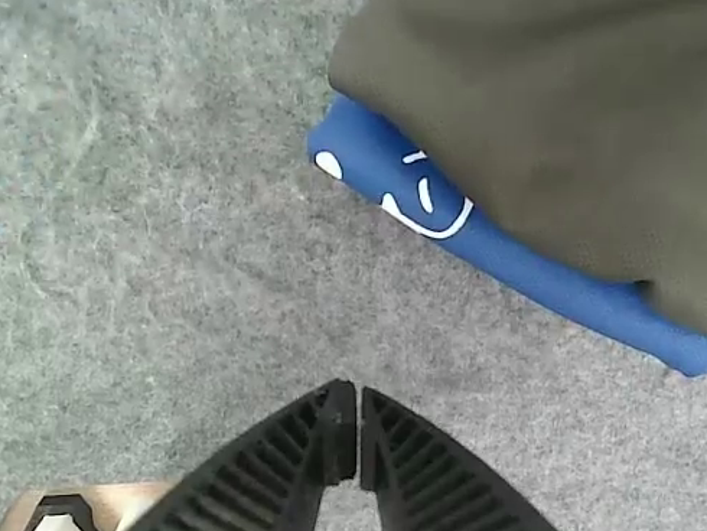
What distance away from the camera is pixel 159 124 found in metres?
0.232

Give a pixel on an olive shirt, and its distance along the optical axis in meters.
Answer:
(606,110), 0.167 meters

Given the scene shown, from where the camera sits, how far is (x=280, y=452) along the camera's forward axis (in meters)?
0.111

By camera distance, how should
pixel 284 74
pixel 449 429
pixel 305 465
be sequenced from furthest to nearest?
pixel 449 429
pixel 284 74
pixel 305 465

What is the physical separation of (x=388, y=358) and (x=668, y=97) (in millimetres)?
137

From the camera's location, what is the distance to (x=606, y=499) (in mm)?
273

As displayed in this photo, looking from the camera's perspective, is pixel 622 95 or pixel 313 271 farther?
pixel 313 271

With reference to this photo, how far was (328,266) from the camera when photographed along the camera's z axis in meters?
0.245

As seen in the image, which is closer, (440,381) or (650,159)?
(650,159)

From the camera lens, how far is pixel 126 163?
0.234m

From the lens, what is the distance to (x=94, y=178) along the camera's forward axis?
23.4cm

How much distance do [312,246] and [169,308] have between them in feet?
0.187

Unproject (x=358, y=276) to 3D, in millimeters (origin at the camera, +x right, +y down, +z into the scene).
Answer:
(2, 4, 247)

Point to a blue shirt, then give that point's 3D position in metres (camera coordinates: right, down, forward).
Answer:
[505,259], at (0.046, -0.002, 0.194)

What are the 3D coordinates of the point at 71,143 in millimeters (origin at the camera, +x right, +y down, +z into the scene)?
(-95, -41, 232)

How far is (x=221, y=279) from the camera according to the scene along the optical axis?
0.800 ft

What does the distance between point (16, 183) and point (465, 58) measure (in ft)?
0.521

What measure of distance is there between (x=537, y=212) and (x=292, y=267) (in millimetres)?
103

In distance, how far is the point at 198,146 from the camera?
23.4cm
